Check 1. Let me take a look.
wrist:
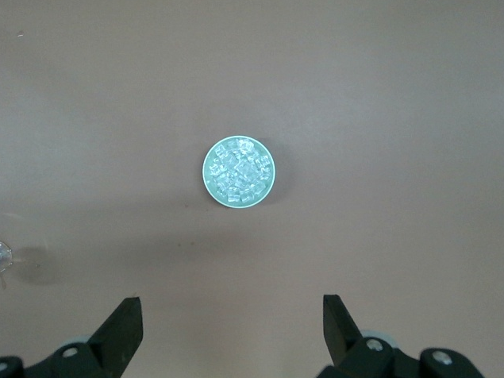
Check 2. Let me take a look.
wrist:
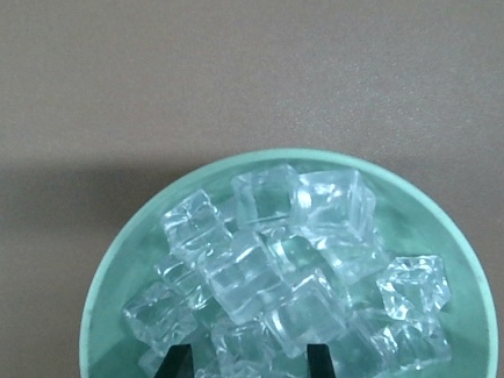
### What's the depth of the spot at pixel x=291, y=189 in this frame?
About 16.6 centimetres.

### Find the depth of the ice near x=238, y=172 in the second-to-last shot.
About 58.4 centimetres.

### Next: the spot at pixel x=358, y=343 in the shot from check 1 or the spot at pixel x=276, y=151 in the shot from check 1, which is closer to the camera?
The spot at pixel x=358, y=343 in the shot from check 1.

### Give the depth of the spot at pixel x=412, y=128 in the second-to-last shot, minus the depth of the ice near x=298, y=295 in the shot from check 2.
42.8 centimetres.

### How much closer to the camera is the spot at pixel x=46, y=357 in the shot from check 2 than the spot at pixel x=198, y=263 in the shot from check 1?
44.5 centimetres.

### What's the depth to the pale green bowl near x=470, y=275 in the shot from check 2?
About 13.9 centimetres.

